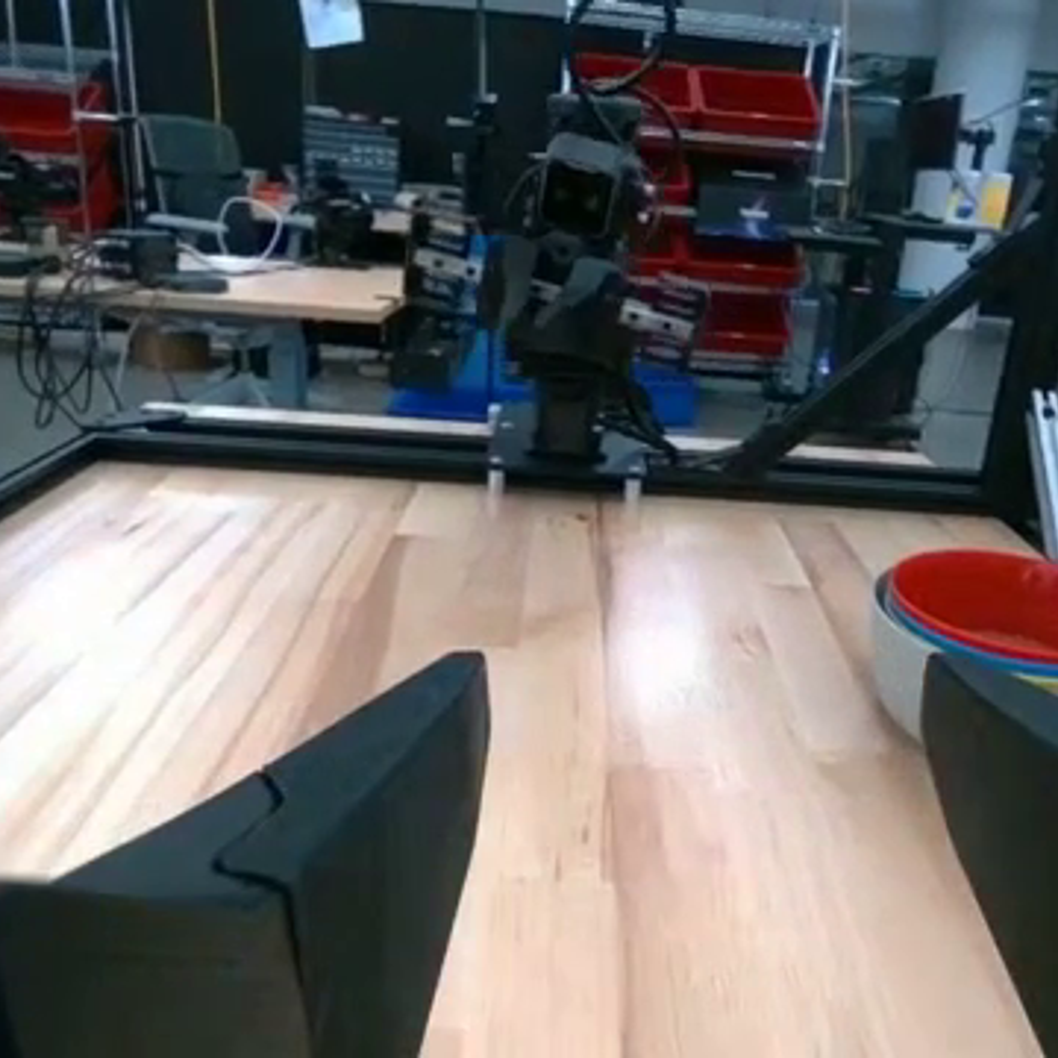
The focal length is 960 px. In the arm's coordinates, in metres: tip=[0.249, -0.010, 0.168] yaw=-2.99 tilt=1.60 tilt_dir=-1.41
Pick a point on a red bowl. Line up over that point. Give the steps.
Red bowl: at (1018, 606)
Where the gripper would land: below the image
Gap right in the image ≈ 0.204 m
Gap up in the image ≈ 0.362 m
Image right, in the arm's axes = (cos(yaw), sin(yaw)) = (cos(-2.99), sin(-2.99)) = (-0.989, -0.151)
Image up, in the arm's axes = (-sin(yaw), cos(yaw)) = (0.151, -0.989)
Move = gap right × image right + gap up × image up = 0.204 × (-0.989, -0.151) + 0.362 × (0.151, -0.989) = (-0.147, -0.389) m
Target = tip + move = (0.249, -0.010) + (-0.147, -0.389) = (0.102, -0.399) m
Distance to move = √((-0.147)² + (-0.389)²) = 0.416 m
Lined up to begin with (within 0.02 m)? 0.416 ≥ 0.02, so no
